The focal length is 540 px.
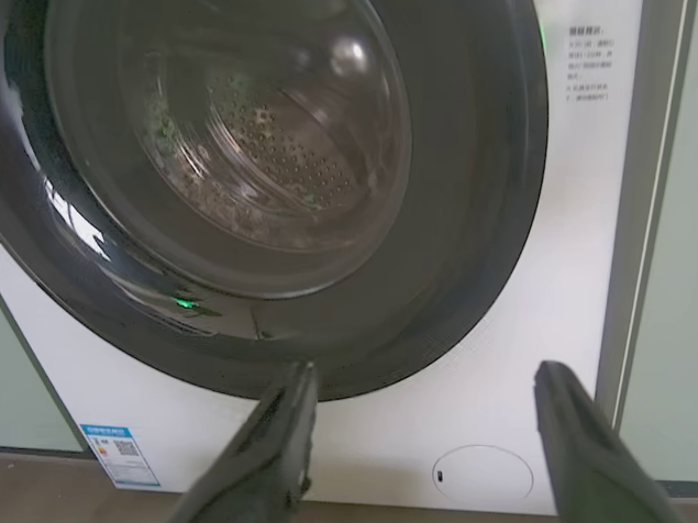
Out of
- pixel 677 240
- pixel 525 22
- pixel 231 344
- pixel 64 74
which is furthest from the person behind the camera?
pixel 231 344

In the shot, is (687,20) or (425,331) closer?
(687,20)

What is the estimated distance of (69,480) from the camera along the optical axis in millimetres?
814

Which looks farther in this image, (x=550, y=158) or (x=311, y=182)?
(x=311, y=182)

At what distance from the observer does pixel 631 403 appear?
0.500m

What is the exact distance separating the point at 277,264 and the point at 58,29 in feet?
0.795

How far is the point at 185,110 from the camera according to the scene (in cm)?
46.2

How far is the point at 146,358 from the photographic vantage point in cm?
54.2

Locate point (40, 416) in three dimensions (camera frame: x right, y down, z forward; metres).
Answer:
(-0.388, 0.198, 0.721)

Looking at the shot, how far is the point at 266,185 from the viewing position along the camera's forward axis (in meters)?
0.477

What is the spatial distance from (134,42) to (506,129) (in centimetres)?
29.0

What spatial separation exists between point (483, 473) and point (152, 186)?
1.445 ft

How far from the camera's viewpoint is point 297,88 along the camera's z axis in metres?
0.426

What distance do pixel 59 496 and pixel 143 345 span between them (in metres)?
0.414

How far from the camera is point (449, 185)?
394 millimetres

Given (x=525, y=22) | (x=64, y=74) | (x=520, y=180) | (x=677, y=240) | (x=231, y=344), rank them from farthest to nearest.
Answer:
(x=231, y=344) > (x=64, y=74) > (x=677, y=240) > (x=520, y=180) > (x=525, y=22)

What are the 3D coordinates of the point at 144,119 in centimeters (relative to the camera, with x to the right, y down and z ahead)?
(-16.6, -11.6, 47.3)

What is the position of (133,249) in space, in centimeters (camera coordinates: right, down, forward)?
(-19.5, -1.0, 52.3)

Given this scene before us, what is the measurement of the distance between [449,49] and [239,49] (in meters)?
0.164

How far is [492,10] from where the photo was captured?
0.327 meters

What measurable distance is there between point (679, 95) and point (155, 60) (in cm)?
39.5

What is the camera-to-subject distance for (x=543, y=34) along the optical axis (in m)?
0.348

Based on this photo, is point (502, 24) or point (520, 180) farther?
point (520, 180)
